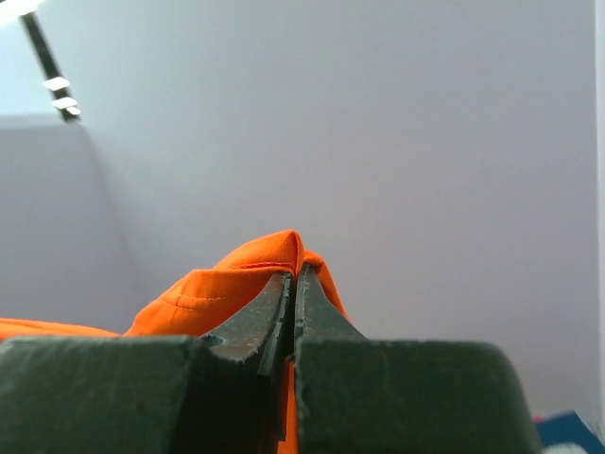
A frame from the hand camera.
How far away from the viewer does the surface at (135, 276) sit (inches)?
45.7 inches.
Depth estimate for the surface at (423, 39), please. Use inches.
27.1 inches.
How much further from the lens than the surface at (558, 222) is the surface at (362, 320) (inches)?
8.5 inches.
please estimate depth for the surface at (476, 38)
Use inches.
26.0 inches.
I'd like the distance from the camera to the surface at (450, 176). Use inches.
29.6 inches.
